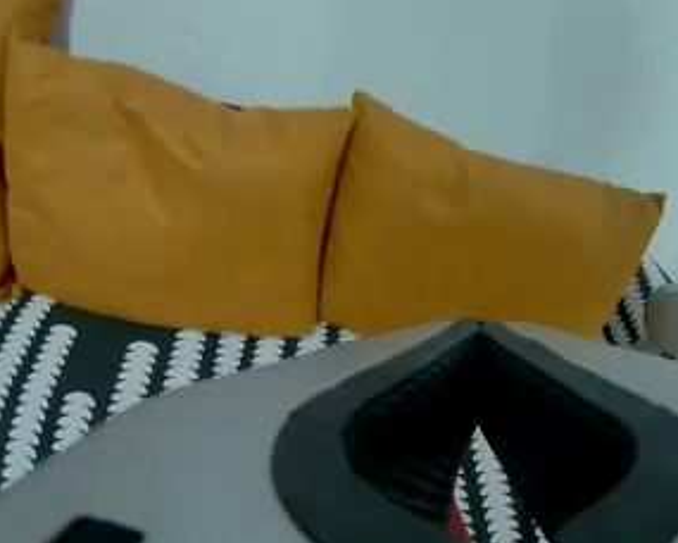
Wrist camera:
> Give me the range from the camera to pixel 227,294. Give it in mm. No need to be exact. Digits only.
546
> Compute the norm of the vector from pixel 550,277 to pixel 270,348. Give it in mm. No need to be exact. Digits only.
443
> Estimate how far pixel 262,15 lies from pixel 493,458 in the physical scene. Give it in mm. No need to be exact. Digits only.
754
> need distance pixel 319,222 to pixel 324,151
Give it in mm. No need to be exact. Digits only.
108
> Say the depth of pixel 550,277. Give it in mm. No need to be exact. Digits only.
472
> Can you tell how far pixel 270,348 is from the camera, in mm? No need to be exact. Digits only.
618
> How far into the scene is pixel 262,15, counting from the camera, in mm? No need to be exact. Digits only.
487
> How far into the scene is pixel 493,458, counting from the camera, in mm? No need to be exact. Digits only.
510
